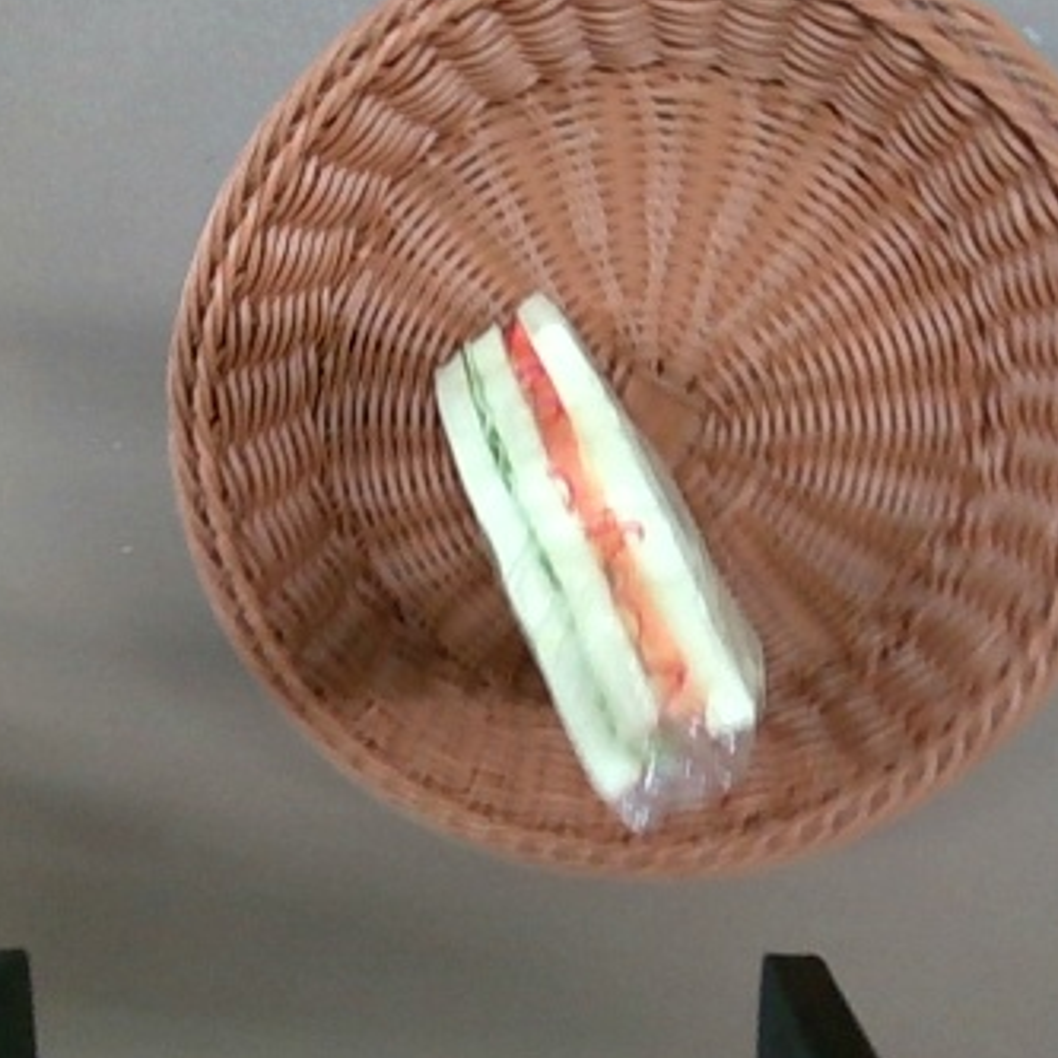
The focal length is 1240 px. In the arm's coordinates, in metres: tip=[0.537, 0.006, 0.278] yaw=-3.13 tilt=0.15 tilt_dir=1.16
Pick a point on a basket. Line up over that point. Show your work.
Basket: at (818, 208)
Where the gripper would land: (495, 542)
Error right in the image ≈ 0.097 m
Error up in the image ≈ 0.092 m
Image right, in the arm's axes = (cos(yaw), sin(yaw)) = (cos(-3.13), sin(-3.13)) = (-1.000, -0.012)
Image up, in the arm's axes = (-sin(yaw), cos(yaw)) = (0.012, -1.000)
Move = error right × image right + error up × image up = 0.097 × (-1.000, -0.012) + 0.092 × (0.012, -1.000) = (-0.096, -0.093) m
Goal = tip + move = (0.537, 0.006) + (-0.096, -0.093) = (0.441, -0.087) m
Distance to move = √((-0.096)² + (-0.093)²) = 0.134 m
Lined up before moving (within 0.02 m)? 0.134 ≥ 0.02, so no
